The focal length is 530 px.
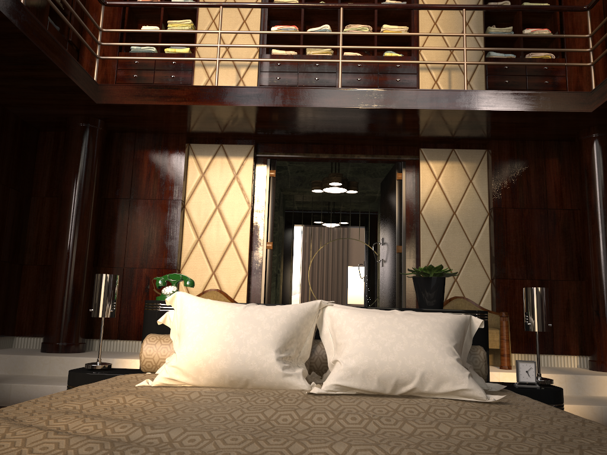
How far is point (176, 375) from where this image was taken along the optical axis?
1.56 meters

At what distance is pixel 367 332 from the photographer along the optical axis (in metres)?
1.59

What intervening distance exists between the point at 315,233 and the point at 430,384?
5.08 metres

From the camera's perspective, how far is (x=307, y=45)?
4168mm

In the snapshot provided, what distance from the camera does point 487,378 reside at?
2275mm

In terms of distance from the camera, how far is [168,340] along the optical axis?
6.95ft

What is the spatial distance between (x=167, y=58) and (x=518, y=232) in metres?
3.24

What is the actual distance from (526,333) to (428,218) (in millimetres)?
1231

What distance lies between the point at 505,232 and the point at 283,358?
3.42 metres

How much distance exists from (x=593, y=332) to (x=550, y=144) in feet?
5.34

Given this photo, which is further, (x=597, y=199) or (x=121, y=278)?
(x=121, y=278)

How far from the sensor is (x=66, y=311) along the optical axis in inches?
162

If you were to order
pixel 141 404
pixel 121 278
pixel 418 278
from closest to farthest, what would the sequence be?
pixel 141 404, pixel 418 278, pixel 121 278

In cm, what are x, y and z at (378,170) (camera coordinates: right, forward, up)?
(86, 601, 65)

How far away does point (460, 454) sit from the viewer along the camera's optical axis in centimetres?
91

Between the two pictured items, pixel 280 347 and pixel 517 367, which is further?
pixel 517 367

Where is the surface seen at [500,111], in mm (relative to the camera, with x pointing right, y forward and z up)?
(1497, 4006, 883)

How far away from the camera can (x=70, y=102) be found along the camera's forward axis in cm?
410

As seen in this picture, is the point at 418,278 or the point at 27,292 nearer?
the point at 418,278

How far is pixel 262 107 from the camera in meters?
4.07

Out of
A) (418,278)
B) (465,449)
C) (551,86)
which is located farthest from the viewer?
(551,86)

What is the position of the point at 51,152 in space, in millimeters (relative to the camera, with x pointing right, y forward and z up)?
(-2271, 4733, 675)

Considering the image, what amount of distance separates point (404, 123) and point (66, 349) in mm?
3221
